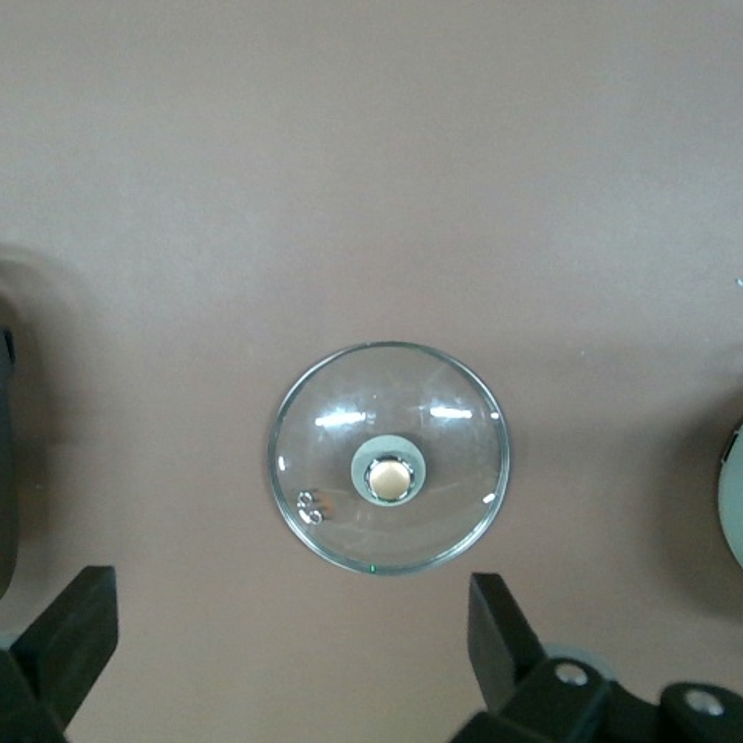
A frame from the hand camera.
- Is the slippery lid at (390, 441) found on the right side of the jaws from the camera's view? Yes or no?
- yes
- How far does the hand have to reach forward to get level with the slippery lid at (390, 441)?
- about 403 millimetres
